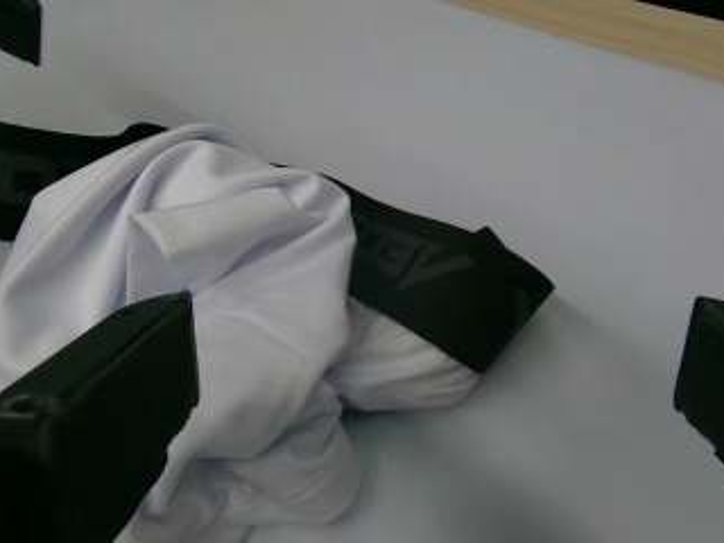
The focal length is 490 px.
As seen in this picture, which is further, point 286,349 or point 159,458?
point 286,349

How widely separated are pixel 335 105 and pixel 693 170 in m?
0.173

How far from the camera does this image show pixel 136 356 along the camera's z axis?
69 mm

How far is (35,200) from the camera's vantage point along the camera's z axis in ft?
0.498

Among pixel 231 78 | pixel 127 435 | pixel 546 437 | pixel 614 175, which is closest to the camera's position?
pixel 127 435

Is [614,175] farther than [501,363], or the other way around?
[614,175]

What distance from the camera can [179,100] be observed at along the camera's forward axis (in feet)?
0.961

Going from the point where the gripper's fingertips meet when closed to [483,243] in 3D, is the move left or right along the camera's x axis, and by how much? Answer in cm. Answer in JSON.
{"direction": "right", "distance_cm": 2.2}

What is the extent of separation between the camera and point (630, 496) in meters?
0.132

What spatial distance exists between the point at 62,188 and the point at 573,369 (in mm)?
169

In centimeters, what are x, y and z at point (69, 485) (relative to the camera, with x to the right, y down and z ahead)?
(-3.3, 2.4, 5.6)

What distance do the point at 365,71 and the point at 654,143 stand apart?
0.513 feet

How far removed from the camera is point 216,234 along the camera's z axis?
0.443 ft

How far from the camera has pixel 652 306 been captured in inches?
6.47

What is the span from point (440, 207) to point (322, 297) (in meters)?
0.091

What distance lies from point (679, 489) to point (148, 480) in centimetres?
13.6

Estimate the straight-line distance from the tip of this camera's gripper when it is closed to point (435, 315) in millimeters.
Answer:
32

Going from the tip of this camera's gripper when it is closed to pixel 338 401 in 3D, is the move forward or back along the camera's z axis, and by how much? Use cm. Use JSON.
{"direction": "forward", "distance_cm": 2.4}

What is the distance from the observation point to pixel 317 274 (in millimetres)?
141

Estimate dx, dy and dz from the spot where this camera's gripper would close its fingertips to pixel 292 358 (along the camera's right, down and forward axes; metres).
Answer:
(-0.031, 0.013, 0.012)

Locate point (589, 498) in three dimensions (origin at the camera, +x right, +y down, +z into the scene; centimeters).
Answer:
(6.4, 6.4, 13.4)

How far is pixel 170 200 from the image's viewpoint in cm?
14.4

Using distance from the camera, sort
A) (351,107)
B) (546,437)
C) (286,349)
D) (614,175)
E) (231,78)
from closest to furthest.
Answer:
(286,349)
(546,437)
(614,175)
(351,107)
(231,78)

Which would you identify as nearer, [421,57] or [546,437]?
[546,437]

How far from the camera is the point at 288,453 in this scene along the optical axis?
132 millimetres

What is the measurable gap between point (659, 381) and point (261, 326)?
123 millimetres

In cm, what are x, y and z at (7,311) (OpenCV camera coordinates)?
(-9.0, 1.0, 12.9)
